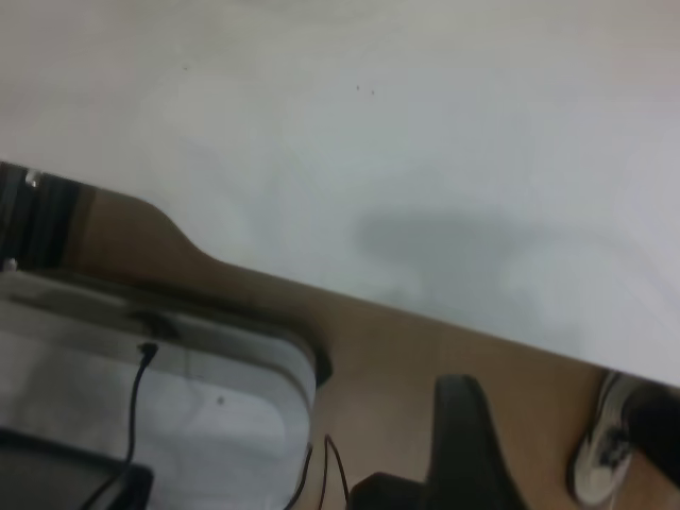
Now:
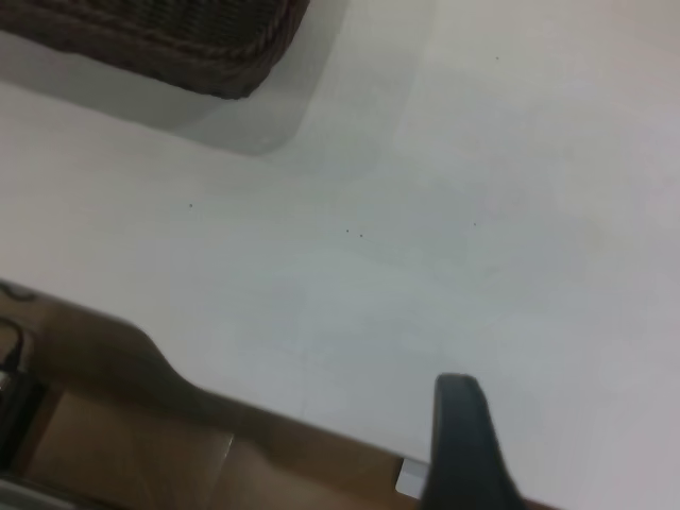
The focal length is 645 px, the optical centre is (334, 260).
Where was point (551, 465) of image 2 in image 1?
[563, 318]
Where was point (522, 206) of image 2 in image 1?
[555, 45]
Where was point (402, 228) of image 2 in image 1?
[419, 82]
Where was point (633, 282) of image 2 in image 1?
[670, 127]
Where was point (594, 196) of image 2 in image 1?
[638, 26]
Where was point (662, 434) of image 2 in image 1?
[677, 283]
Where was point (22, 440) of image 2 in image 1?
[70, 232]
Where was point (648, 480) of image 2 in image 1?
[657, 327]
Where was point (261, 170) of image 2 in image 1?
[260, 21]
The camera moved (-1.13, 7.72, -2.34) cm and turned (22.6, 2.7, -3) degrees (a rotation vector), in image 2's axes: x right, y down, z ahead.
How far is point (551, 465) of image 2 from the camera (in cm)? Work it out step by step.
Match in image 1: (563, 318)
Lens distortion: small
Corrected for the turn = (563, 318) rotated by (-22.6, -2.7, 3) degrees = (545, 609)
Parallax in y = 609 − 465 = 144 px
Pixels from centre = 609 − 260 = 349 px
Depth = (focal length × move down − pixels from centre × move ahead) / parallax = (645 × 7.72 − 349 × (-2.34)) / 144 = (4979.4 − (-816.66)) / 144 = 5796.06 / 144 = 40.3 cm
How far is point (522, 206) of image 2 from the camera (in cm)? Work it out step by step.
Match in image 1: (555, 45)
Lens distortion: small
Corrected for the turn = (555, 45) rotated by (-22.6, -2.7, 3) degrees = (516, 318)
Parallax in y = 318 − 206 = 112 px
Pixels from centre = 318 − 260 = 58 px
Depth = (focal length × move down − pixels from centre × move ahead) / parallax = (645 × 7.72 − 58 × (-2.34)) / 112 = (4979.4 − (-135.72)) / 112 = 5115.12 / 112 = 45.7 cm
